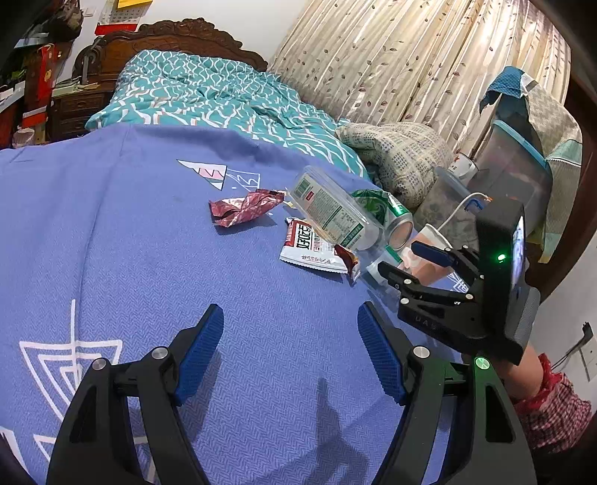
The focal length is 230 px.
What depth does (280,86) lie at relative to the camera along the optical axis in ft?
5.21

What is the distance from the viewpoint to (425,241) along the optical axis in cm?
25.8

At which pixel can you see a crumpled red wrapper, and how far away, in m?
(242, 209), 0.246 m

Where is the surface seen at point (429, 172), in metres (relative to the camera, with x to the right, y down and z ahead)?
(0.491, -0.282, 0.684)

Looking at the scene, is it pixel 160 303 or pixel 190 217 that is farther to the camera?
pixel 190 217

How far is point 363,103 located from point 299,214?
1503 mm

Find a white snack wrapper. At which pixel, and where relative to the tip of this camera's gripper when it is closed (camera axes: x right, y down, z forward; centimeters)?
[309,247], offset (1.9, -3.8, 12.3)

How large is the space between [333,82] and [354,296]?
1802 millimetres

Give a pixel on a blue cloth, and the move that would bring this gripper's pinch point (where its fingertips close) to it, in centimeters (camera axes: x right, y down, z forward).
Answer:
[112,241], offset (-15.7, -4.2, 2.3)

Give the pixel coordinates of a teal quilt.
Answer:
[208, 93]

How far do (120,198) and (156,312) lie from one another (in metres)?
0.15

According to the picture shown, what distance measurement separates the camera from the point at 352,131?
0.79m

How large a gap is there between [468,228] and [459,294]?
1.927 ft

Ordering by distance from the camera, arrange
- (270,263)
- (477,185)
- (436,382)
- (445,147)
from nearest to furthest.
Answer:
(436,382) → (270,263) → (477,185) → (445,147)

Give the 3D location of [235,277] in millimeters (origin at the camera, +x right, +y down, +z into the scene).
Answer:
(-49, 23, 192)

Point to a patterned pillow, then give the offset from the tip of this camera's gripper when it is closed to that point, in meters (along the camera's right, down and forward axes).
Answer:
(396,157), offset (0.350, -0.350, 0.541)

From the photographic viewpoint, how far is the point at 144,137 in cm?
30.8

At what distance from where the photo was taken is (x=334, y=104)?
1.47m

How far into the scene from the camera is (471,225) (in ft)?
1.82

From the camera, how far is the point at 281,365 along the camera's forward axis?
149mm

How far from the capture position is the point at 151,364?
63 millimetres

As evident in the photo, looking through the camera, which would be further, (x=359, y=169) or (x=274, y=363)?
(x=359, y=169)
